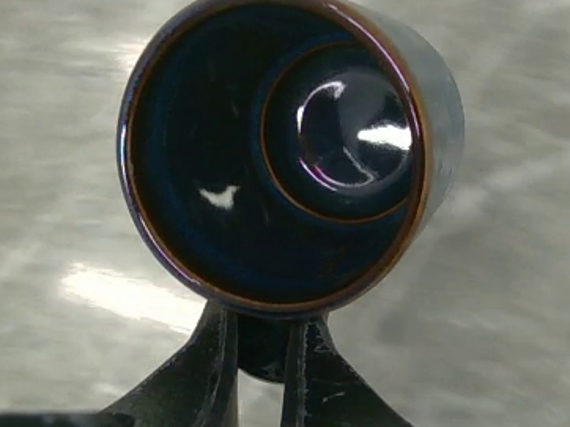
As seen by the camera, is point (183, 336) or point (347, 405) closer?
point (347, 405)

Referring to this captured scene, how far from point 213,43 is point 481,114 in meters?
0.192

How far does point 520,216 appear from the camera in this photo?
0.294 meters

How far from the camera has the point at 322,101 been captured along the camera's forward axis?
171mm

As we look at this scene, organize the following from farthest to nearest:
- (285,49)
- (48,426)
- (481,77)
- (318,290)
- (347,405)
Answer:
(481,77) → (285,49) → (318,290) → (347,405) → (48,426)

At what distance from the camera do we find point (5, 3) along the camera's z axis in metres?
0.293

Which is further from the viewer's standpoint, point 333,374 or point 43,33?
point 43,33

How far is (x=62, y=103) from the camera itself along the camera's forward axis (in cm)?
29.6

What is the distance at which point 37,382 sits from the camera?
309mm

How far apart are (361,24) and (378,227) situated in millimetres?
66

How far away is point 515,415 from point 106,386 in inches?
8.12

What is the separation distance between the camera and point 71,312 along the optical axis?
305 mm

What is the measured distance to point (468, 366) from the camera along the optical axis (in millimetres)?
301

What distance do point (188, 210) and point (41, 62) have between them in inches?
7.71

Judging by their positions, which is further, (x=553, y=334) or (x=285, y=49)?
(x=553, y=334)

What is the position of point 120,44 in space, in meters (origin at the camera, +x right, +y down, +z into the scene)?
(-0.077, -0.078, 0.293)

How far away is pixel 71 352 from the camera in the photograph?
12.08 inches

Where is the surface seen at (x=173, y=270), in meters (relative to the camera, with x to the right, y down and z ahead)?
(-0.022, 0.011, 0.124)

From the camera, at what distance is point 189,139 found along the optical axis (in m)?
0.141

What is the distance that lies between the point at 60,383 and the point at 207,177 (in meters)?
0.210

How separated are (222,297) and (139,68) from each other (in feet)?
0.157

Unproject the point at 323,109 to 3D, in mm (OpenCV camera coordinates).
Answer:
(11, -29, 172)

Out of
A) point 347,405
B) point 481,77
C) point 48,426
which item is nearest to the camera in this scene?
point 48,426
